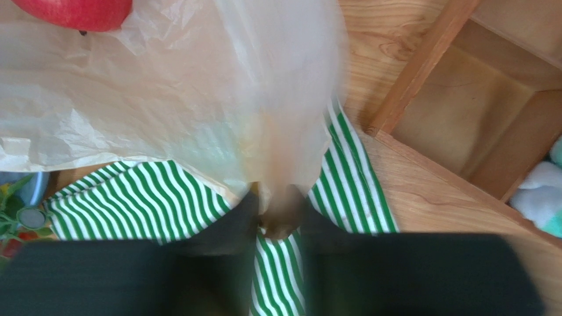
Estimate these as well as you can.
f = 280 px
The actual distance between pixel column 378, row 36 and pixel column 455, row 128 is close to 9.2 centimetres.
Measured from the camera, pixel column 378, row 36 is 21.4 centimetres away.
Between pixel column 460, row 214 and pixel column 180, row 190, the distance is 23.4 centimetres.
